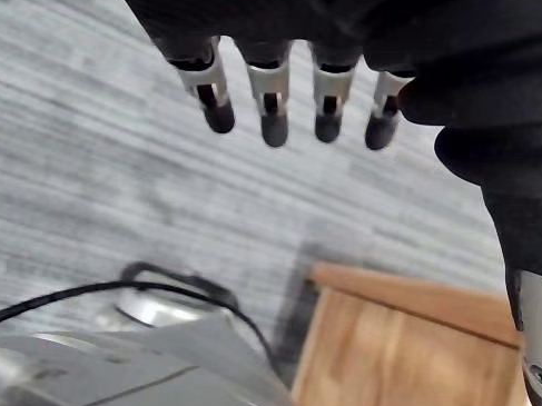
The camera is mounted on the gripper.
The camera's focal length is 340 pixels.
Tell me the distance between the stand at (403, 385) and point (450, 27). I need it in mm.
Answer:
308 mm
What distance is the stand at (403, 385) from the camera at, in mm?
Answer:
276 mm
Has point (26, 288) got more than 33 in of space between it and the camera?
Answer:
no
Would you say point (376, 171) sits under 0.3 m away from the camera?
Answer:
no
